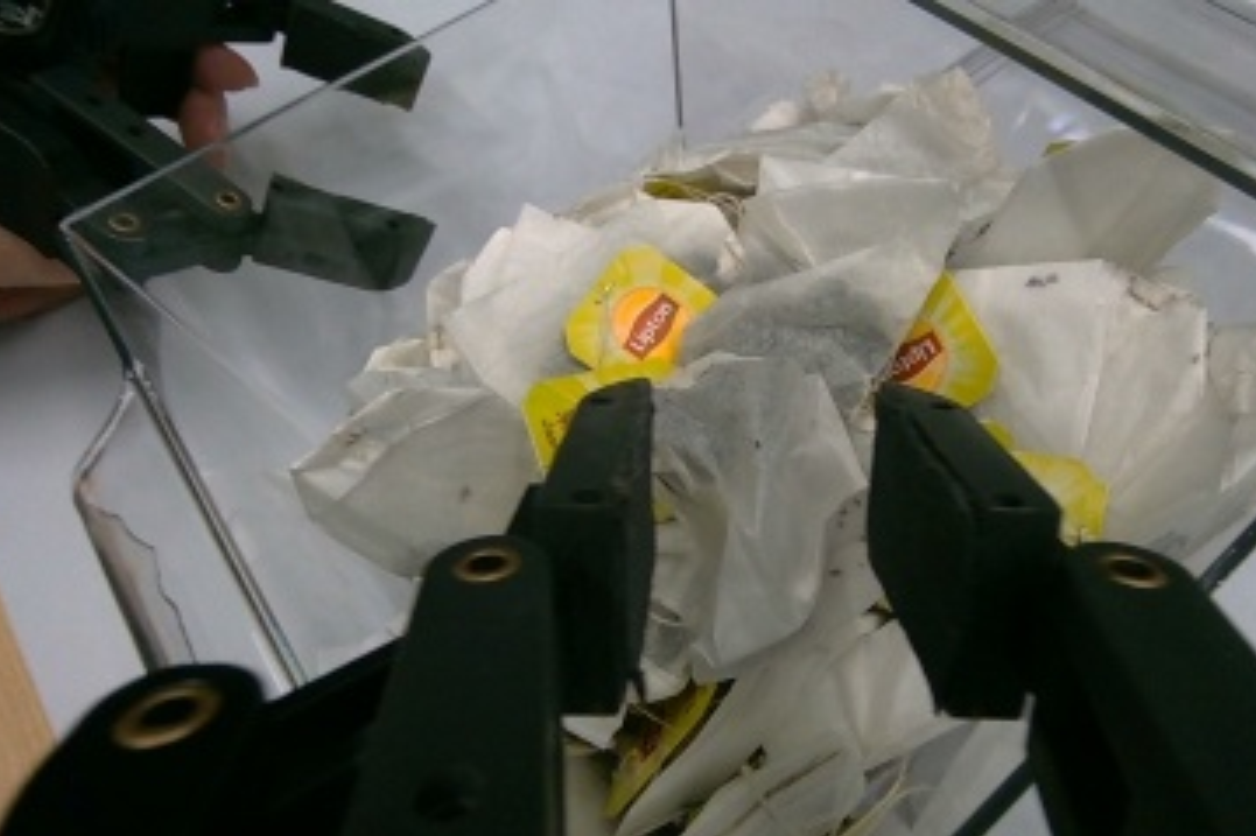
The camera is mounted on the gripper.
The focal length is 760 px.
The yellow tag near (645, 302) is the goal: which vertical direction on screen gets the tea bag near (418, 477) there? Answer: Up
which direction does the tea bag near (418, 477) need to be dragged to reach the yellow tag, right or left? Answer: Right
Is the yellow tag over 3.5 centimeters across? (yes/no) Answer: No
